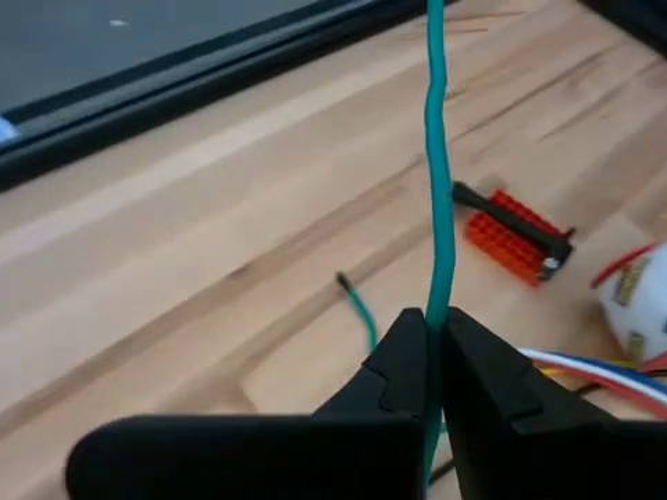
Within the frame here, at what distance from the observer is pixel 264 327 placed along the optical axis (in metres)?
0.278

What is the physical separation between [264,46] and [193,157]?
0.387 feet

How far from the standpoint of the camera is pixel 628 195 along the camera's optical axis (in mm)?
343

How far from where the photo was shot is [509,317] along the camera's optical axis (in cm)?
28.4

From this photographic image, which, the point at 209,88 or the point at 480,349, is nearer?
the point at 480,349

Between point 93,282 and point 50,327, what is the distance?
0.108ft

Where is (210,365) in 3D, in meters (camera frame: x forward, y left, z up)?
(0.265, 0.069, -0.066)

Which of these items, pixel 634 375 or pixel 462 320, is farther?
pixel 634 375

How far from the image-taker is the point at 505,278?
299 mm

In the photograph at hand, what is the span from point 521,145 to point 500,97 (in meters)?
0.059

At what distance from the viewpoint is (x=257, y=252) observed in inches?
11.98

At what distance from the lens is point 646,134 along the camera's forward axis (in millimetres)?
381

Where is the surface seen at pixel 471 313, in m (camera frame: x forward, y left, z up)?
(0.285, -0.090, -0.041)

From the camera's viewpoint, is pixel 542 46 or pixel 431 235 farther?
pixel 542 46

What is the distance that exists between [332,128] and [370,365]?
31.6 centimetres

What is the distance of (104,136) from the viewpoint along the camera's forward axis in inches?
13.44

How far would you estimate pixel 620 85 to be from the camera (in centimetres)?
41.5

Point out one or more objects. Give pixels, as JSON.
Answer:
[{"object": "green cord", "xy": [432, 297]}]
